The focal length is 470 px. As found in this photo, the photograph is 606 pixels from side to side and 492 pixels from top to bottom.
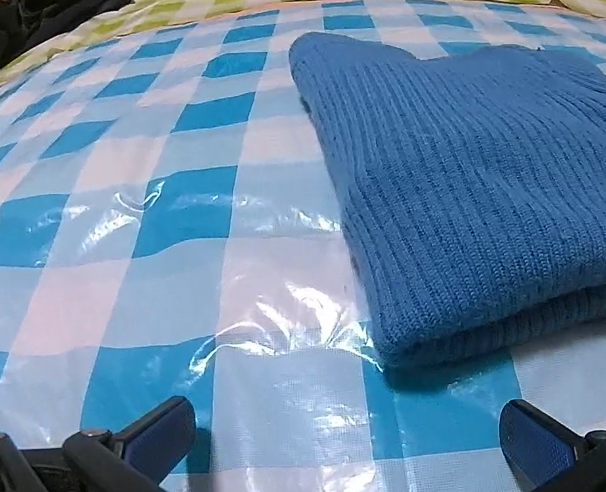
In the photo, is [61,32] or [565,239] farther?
[61,32]

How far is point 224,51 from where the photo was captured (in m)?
0.45

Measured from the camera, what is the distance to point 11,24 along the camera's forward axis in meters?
0.72

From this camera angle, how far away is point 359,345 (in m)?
0.17

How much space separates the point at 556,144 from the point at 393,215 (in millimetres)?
76

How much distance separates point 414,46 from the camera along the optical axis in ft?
1.35

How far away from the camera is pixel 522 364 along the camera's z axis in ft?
0.50

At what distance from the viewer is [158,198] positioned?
0.827ft

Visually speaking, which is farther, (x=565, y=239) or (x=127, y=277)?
(x=127, y=277)

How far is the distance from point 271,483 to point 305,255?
10.1 cm

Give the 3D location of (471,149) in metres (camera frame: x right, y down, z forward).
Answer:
(0.061, -0.037, 0.164)

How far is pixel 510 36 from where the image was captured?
435mm

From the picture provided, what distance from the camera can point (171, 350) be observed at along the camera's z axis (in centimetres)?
18.0

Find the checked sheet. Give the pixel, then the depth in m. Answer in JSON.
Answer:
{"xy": [90, 208], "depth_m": 0.256}

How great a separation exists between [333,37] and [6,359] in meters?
0.28

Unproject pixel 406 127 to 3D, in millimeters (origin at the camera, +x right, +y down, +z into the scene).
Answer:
(39, -47, 176)

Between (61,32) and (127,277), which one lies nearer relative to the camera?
(127,277)

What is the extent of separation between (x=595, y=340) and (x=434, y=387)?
2.70 inches
